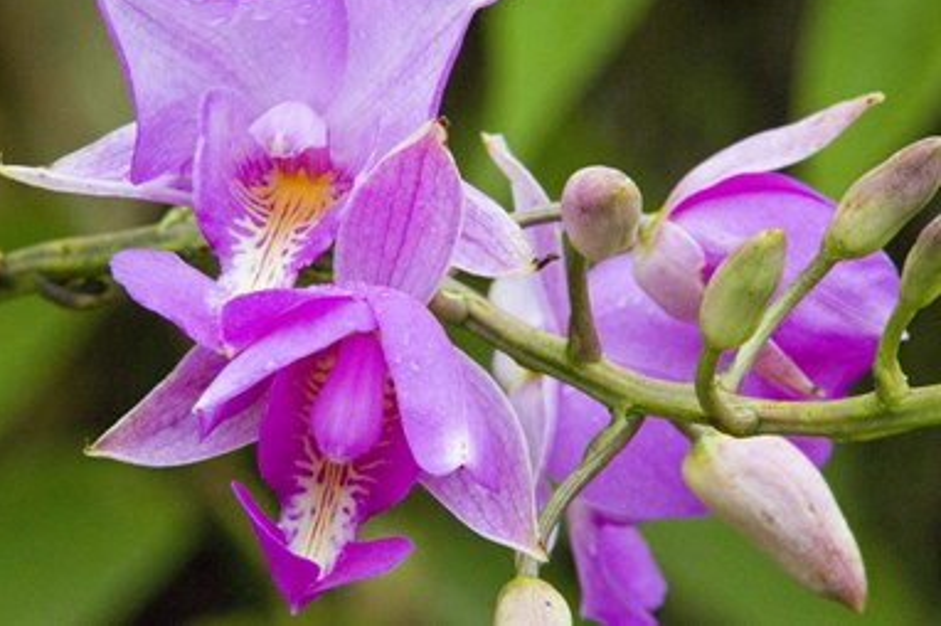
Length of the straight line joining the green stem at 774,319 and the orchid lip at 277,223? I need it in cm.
4.3
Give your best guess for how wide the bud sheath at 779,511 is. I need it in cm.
0.8
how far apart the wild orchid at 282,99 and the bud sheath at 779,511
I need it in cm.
5.8
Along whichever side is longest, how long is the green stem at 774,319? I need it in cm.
1.4
